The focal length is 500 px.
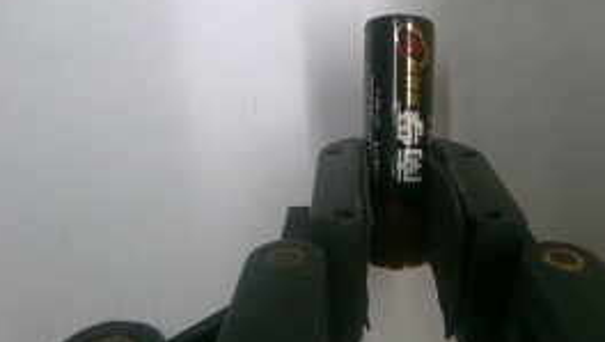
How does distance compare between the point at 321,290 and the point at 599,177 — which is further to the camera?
the point at 599,177

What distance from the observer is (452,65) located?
124 millimetres

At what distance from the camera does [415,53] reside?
7.9cm

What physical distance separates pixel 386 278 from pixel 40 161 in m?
0.09

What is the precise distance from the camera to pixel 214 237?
130 mm

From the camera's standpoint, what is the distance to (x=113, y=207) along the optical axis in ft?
0.43

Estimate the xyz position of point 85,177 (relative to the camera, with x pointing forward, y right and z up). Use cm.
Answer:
(13.0, -5.3, -0.2)

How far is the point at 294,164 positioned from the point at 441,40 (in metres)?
0.05

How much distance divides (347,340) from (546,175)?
0.08 metres

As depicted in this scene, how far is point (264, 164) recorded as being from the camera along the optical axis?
12.8 cm

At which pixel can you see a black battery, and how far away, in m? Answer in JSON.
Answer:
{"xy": [399, 129], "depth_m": 0.079}

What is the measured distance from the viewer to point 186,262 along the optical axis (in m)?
0.13

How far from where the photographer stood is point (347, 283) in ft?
0.24

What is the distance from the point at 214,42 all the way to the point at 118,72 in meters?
0.03

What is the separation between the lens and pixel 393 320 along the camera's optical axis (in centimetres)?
13.1

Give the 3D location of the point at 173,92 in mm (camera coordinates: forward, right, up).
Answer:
(127, -32, 19)

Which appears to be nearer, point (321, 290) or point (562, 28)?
point (321, 290)
